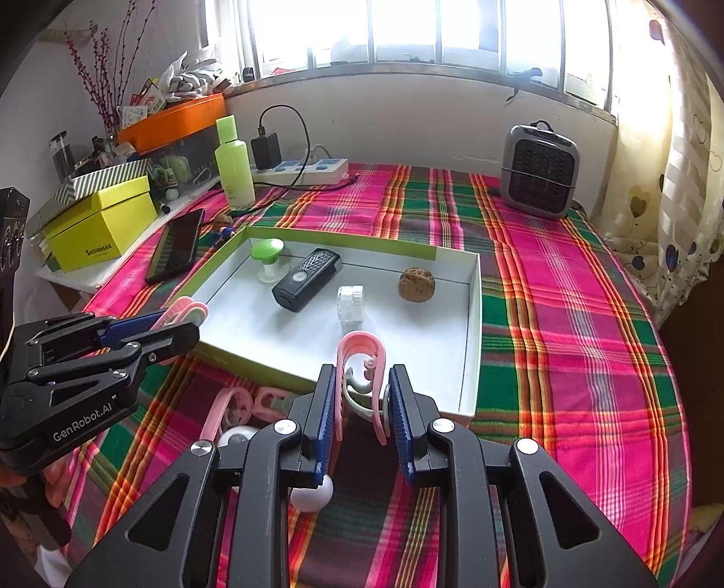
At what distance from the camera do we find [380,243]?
245 mm

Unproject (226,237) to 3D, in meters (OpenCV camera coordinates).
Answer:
(-0.167, -0.083, 0.315)

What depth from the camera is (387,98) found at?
1.552 feet

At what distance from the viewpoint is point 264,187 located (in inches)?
18.22

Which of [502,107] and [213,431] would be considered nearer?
[213,431]

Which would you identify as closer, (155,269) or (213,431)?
(213,431)

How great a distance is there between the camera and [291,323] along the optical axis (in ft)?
0.740

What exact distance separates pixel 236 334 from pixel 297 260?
10.3 cm

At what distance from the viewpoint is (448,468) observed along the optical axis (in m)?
0.062

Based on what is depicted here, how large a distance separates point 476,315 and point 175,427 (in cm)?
23.7

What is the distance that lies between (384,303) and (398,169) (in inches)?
14.02

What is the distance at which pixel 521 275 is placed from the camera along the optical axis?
0.252 m

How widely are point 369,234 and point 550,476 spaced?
0.979 feet

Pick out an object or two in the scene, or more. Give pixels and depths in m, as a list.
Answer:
- tablecloth [566,317]: 0.211 m

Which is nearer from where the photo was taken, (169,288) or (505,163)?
(169,288)

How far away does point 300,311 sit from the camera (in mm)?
234

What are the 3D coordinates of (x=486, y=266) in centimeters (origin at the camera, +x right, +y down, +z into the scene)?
(13.1, -3.9, 26.6)

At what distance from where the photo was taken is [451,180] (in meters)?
0.442
